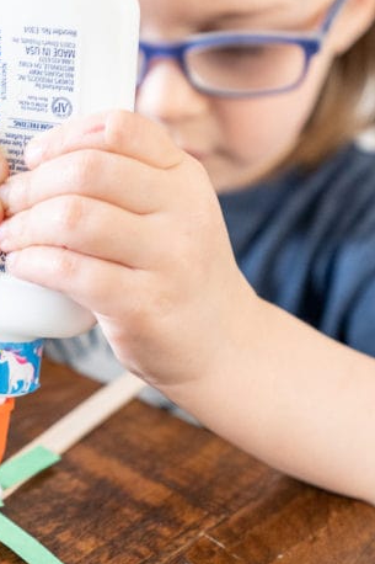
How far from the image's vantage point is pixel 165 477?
420 mm

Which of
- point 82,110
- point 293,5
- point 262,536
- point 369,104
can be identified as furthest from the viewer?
point 369,104

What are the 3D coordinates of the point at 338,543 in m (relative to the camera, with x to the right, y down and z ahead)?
(0.06, 0.11, 0.39)

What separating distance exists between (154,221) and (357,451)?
0.55ft

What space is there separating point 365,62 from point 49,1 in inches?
24.5

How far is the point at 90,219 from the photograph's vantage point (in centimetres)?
33

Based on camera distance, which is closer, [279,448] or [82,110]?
[82,110]

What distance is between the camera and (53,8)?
316 millimetres

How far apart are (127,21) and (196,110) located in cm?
33

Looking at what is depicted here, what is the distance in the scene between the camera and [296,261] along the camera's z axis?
749 millimetres

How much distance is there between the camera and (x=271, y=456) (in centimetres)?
43

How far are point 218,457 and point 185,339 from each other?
8cm

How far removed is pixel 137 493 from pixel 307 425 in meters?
0.09

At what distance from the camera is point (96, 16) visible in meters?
0.32

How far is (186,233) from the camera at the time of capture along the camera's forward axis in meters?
0.36

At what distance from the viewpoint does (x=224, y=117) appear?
26.6 inches

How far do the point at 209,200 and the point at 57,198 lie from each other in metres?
0.07

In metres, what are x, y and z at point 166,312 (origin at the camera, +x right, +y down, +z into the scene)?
(-0.01, 0.01, 0.37)

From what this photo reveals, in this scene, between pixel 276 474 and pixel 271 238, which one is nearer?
pixel 276 474

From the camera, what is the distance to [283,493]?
16.7 inches

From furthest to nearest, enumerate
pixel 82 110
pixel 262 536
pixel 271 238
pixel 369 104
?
pixel 369 104 → pixel 271 238 → pixel 262 536 → pixel 82 110

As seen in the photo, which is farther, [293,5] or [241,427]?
[293,5]

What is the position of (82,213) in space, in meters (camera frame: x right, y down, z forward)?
(-0.04, -0.02, 0.33)
